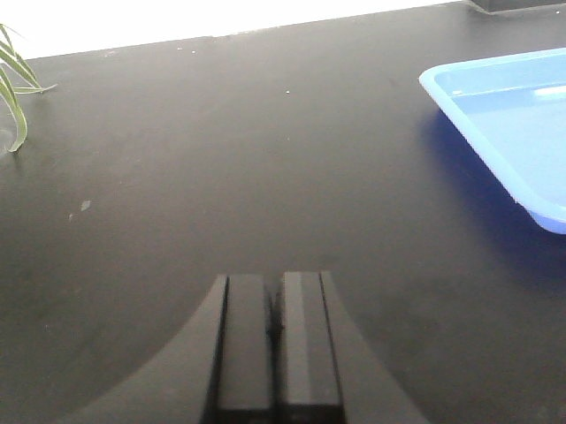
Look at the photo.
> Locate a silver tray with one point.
can't see any silver tray
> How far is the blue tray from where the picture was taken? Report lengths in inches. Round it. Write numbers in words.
eighteen inches
